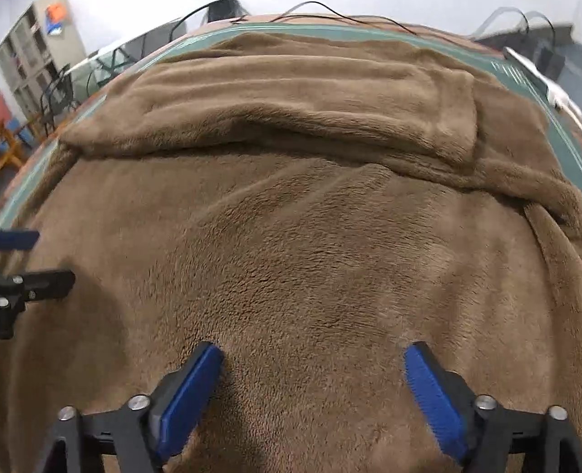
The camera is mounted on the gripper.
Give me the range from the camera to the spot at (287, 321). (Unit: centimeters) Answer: 12 centimeters or so.
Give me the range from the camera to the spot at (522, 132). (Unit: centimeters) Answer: 15 centimeters or so.
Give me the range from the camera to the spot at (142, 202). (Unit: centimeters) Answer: 17 centimeters or so.
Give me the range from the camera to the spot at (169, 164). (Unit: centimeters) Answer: 19 centimeters or so.
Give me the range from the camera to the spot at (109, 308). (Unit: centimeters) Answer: 13 centimeters or so.
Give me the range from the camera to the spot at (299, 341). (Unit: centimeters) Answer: 11 centimeters or so.
